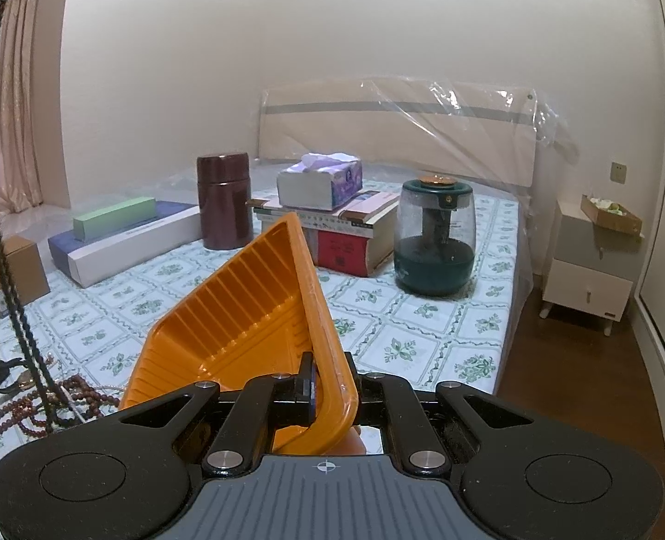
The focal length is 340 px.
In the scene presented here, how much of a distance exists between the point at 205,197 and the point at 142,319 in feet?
1.000

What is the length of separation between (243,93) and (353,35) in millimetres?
712

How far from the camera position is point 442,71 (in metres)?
1.407

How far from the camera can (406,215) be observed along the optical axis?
1.552 ft

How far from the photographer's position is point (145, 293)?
48.5 cm

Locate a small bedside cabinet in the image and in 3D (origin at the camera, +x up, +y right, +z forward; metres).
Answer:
[590,276], at (-0.019, 1.042, 1.111)

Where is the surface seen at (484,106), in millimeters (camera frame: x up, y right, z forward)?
(741, 691, 1334)

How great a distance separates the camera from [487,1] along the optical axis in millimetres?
1154

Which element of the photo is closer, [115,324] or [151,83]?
[115,324]

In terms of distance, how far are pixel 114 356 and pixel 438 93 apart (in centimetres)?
162.0

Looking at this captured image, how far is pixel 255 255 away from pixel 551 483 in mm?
275

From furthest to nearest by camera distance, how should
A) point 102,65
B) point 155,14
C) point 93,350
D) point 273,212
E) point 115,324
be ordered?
point 155,14 → point 102,65 → point 273,212 → point 115,324 → point 93,350

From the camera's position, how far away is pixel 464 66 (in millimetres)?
1346

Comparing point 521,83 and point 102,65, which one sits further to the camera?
point 521,83

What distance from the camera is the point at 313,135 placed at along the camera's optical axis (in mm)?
1796

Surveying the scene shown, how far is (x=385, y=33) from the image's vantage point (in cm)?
145.8

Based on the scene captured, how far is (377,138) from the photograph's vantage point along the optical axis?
162.1 cm

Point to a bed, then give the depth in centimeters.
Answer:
(419, 327), 41.1 centimeters

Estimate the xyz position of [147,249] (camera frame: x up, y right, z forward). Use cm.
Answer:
(4.1, -36.1, 60.7)
